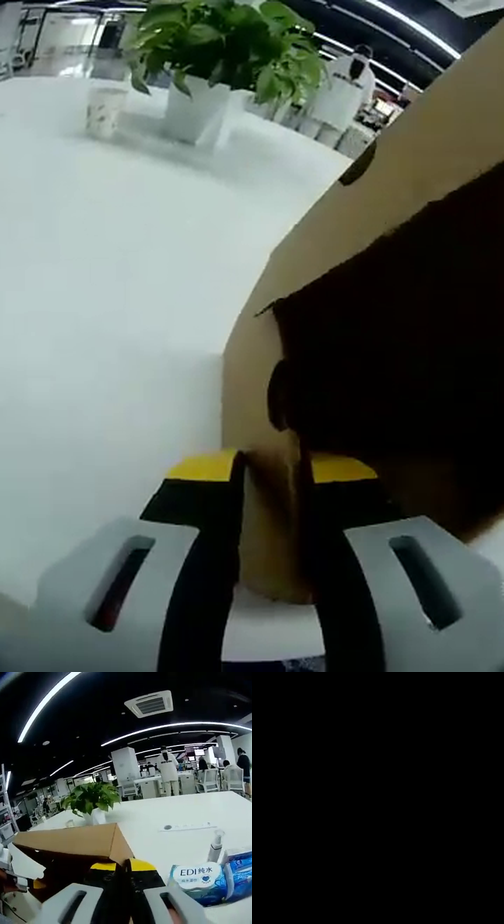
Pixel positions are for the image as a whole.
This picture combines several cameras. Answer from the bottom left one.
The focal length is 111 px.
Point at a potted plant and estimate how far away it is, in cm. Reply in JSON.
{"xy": [90, 798], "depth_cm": 64.6}
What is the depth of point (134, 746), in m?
5.35
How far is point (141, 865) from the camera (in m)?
0.09
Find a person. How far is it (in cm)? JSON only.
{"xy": [166, 768], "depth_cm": 246.0}
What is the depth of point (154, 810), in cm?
77.2
